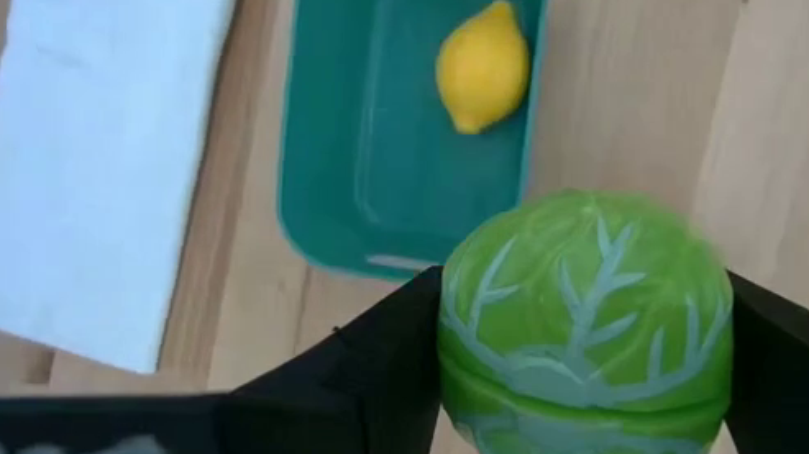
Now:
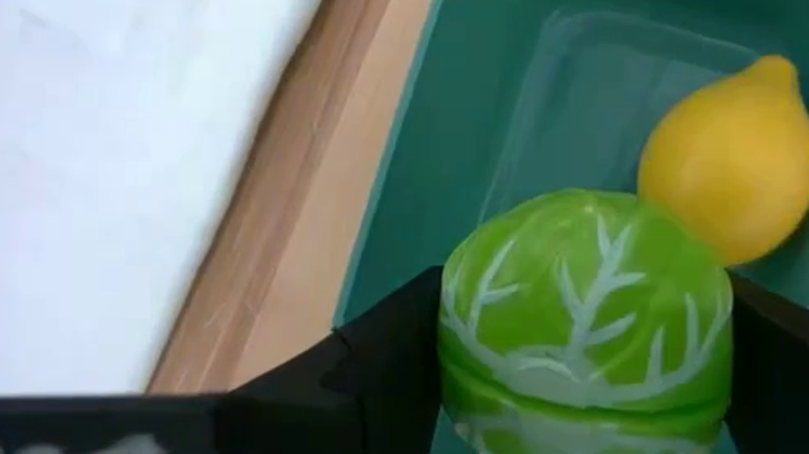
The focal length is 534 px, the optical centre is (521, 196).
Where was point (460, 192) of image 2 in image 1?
[341, 109]
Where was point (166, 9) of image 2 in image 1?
[131, 28]
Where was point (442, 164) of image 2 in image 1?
[324, 93]
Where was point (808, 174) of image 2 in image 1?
[516, 62]
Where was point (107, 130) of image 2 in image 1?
[110, 116]
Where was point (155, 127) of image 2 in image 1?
[142, 108]
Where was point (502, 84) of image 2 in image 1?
[356, 42]
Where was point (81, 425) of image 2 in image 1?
on the gripper
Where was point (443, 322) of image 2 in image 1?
on the gripper
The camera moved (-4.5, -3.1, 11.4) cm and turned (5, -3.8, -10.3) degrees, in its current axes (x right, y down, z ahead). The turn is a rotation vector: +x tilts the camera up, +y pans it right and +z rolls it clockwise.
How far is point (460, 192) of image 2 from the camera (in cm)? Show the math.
Same point in image 1: (341, 109)
Lens distortion: small
Corrected for the turn = (341, 109) rotated by (-5, 3.8, 10.3) degrees = (395, 131)
Shift in x = 395 - 460 = -65 px
Pixels from centre = 395 - 521 = -126 px
Depth = (focal length * move right - pixels from centre * move ahead) / shift = (534 * (-4.5) - (-126) * 11.4) / (-65) = (-2403 - (-1436.4)) / (-65) = -966.6 / (-65) = 14.9 cm
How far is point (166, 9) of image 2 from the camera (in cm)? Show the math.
Same point in image 1: (131, 28)
Lens distortion: small
Corrected for the turn = (131, 28) rotated by (-5, 3.8, 10.3) degrees = (221, 25)
Shift in x = 221 - 166 = 55 px
Pixels from centre = 221 - 521 = -300 px
Depth = (focal length * move right - pixels from centre * move ahead) / shift = (534 * (-4.5) - (-300) * 11.4) / 55 = (-2403 - (-3420)) / 55 = 1017 / 55 = 18.5 cm
